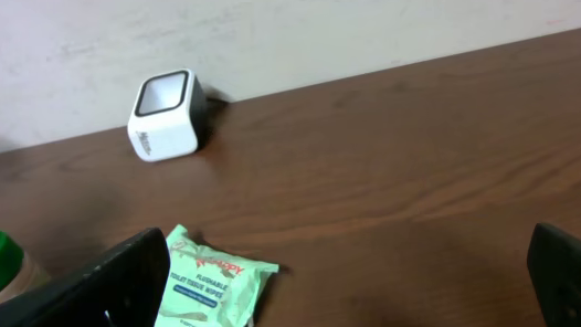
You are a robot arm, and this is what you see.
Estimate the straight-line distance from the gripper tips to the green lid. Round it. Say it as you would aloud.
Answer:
Thirty-two centimetres
